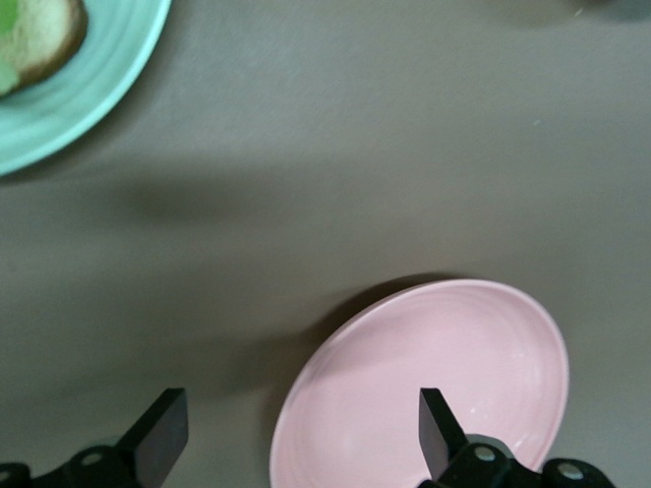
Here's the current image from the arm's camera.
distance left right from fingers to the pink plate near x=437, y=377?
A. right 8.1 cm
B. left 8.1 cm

A

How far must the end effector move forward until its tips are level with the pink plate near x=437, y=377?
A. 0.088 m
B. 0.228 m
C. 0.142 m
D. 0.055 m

A

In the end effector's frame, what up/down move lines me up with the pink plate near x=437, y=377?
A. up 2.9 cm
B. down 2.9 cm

B

